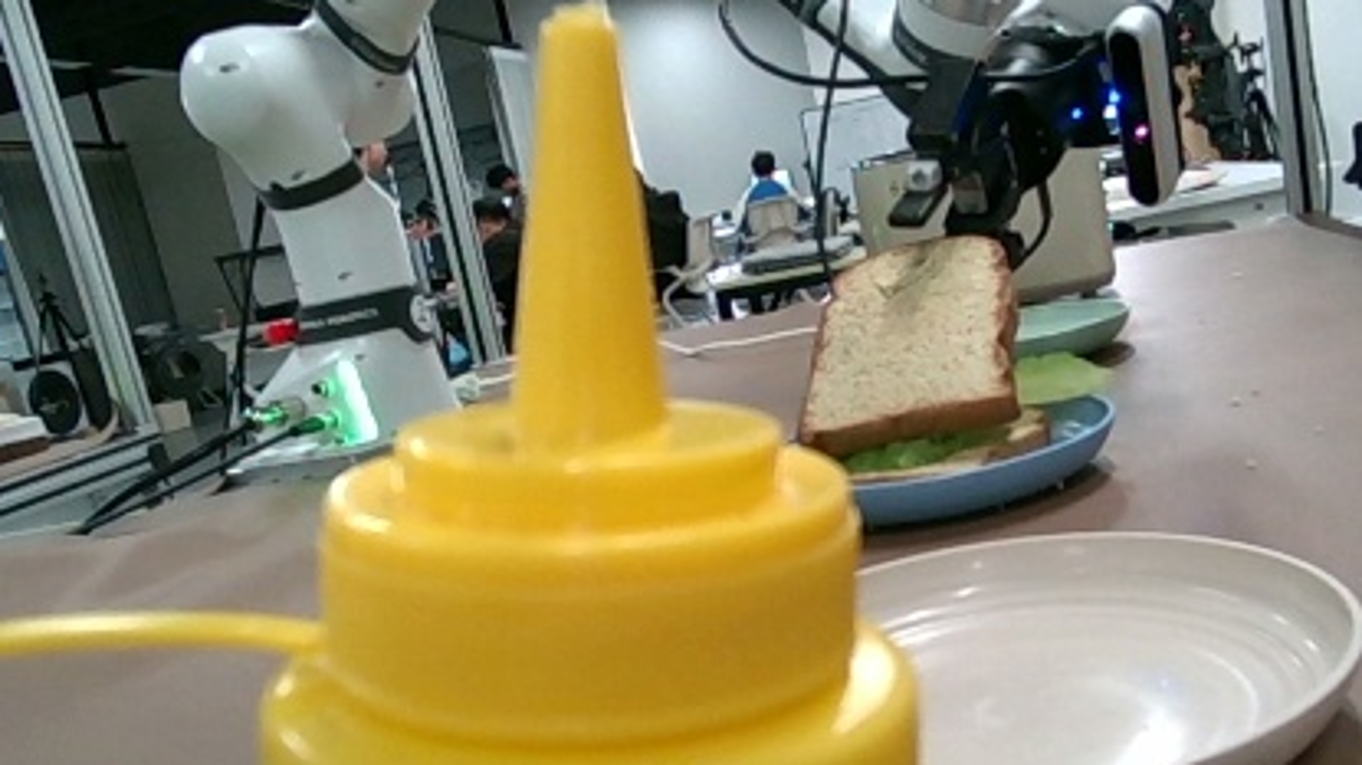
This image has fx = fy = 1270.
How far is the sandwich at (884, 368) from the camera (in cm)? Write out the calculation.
Physical size: about 11.4 cm
Edge pixels: (810, 387), (1014, 336)
Size in pixels = sqrt((1014 - 810)^2 + (387 - 336)^2) = 210 px
Depth = focal length * physical size / size in pixels = 1270 * 11.4 / 210 = 68.9 cm
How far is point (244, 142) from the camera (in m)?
1.10
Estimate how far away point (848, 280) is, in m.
0.76
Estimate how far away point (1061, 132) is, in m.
0.77
